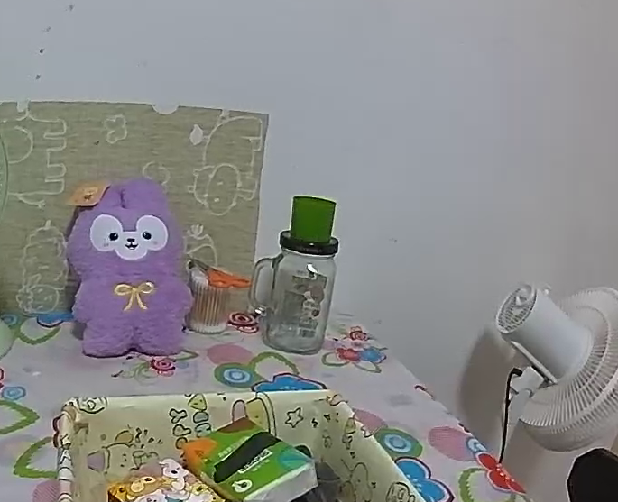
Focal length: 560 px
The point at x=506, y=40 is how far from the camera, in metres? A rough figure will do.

Approximately 0.86 m.

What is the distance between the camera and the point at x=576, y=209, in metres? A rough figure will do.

About 1.01 m from the camera.

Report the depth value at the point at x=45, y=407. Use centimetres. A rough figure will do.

46 cm, roughly.

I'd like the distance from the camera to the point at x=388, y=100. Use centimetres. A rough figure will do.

It's about 80 cm away.

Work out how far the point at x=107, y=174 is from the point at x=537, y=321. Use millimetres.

Just about 653 mm.

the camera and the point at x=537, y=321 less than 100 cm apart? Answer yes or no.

Yes

